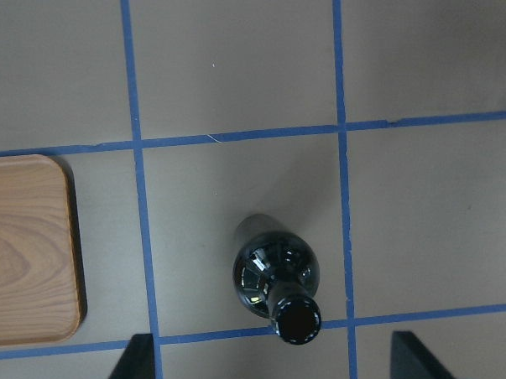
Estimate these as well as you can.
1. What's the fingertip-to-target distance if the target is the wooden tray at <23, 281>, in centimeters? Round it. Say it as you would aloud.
forty-one centimetres
